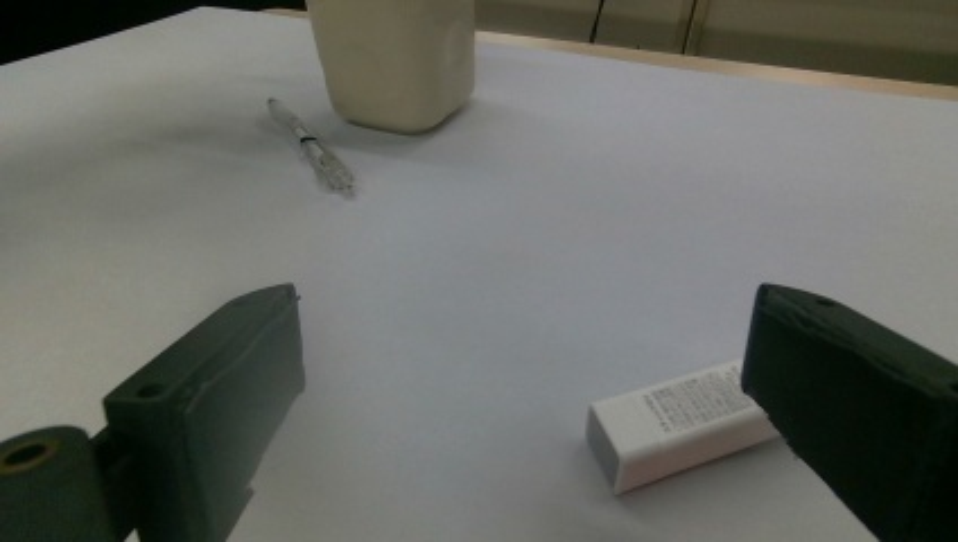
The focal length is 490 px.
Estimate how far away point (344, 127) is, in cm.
32.3
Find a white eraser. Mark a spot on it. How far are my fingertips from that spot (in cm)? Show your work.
Where the fingertips would meet: pixel (517, 299), depth: about 11.2 cm
White eraser: pixel (663, 427), depth: about 13.0 cm
Ahead = object depth - fingertip depth = 13.0 - 11.2 = 1.8 cm
Right of the fingertips: about 4.0 cm
Down from the fingertips: about 3.5 cm
Total distance = sqrt(ahead^2 + right^2 + down^2) = sqrt(1.8^2 + 4.0^2 + 3.5^2) = 5.6 cm
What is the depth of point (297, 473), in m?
0.145
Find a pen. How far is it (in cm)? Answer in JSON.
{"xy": [328, 163], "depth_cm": 27.3}
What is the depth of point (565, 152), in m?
0.289
